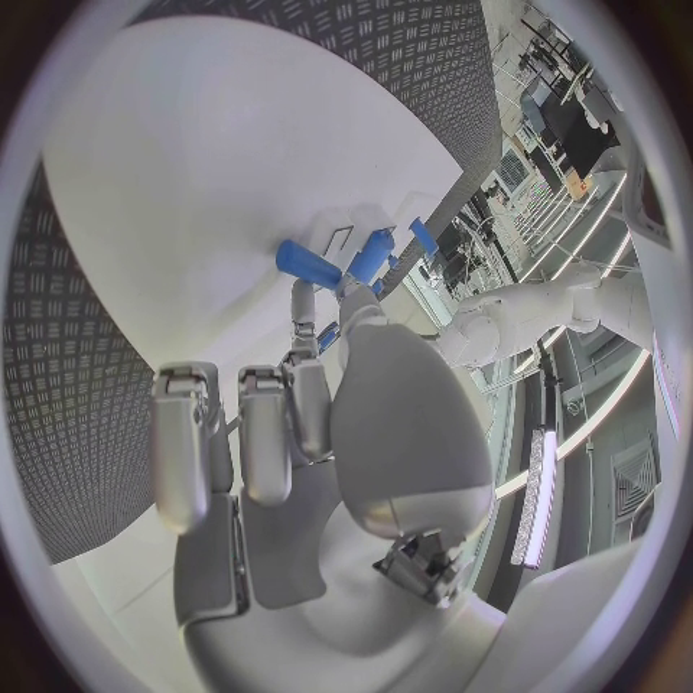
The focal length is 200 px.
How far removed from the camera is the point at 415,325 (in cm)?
128.8

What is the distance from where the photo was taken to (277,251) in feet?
0.324

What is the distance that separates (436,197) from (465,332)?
0.196m

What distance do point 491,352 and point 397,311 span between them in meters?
1.026

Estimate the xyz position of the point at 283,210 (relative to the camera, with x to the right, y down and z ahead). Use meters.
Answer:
(-0.027, -0.052, 0.083)

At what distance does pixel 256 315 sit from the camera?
0.450ft

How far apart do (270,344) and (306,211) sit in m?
0.136

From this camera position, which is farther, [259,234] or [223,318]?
[223,318]

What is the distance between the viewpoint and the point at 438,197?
22.1 centimetres

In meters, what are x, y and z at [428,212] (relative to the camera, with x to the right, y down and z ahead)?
(0.129, -0.155, 0.242)

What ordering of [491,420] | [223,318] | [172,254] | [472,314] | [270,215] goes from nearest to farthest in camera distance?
[172,254] → [270,215] → [223,318] → [472,314] → [491,420]

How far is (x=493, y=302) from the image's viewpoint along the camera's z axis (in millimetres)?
298

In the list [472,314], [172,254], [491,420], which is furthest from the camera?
[491,420]

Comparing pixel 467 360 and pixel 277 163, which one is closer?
pixel 277 163

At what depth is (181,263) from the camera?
0.198 ft

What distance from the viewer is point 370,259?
138 mm

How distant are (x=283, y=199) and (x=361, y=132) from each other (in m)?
0.048

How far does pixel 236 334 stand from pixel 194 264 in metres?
0.073

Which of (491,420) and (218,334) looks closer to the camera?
(218,334)

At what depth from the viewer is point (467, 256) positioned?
128.1cm

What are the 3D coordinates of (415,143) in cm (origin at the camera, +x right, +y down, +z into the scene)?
(5.4, -11.5, 10.4)

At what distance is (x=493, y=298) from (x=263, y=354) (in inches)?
15.68

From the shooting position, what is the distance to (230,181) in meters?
0.053
